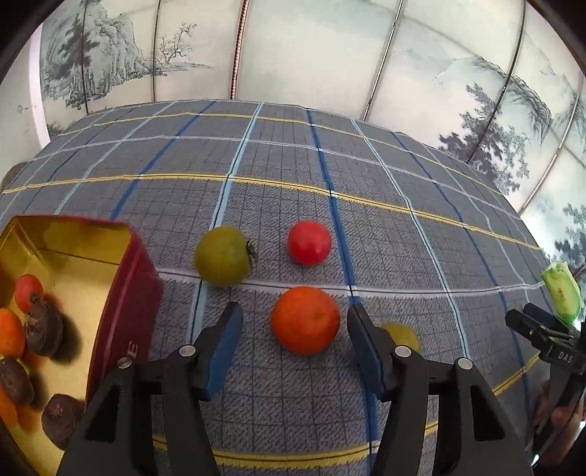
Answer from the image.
| the point at (x=261, y=134) z distance from camera (m) | 0.298 |
| distance from camera to the point at (x=252, y=432) (m) | 0.086 |
| 3D dist the point at (x=316, y=239) to the point at (x=443, y=300) (m) | 0.130 |
| the point at (x=327, y=245) / the point at (x=144, y=105) distance (m) | 0.554 |
| the point at (x=327, y=245) z distance from camera (m) | 0.152 |
| additional distance the point at (x=316, y=239) beyond the point at (x=236, y=325) (m) | 0.051 |
| farther target (the point at (x=144, y=105), the point at (x=443, y=300)) | point at (x=144, y=105) |
